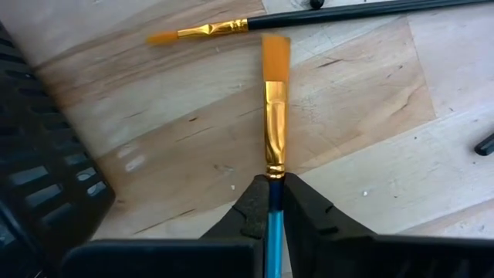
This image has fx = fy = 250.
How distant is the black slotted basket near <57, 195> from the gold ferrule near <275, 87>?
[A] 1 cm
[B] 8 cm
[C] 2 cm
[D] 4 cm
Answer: [B]
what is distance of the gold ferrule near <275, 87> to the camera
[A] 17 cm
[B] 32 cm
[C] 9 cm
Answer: [C]
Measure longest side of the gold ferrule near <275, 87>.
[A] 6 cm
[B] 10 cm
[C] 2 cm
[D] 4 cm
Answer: [D]
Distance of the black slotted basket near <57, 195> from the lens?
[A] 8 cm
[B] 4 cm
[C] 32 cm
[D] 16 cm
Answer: [A]
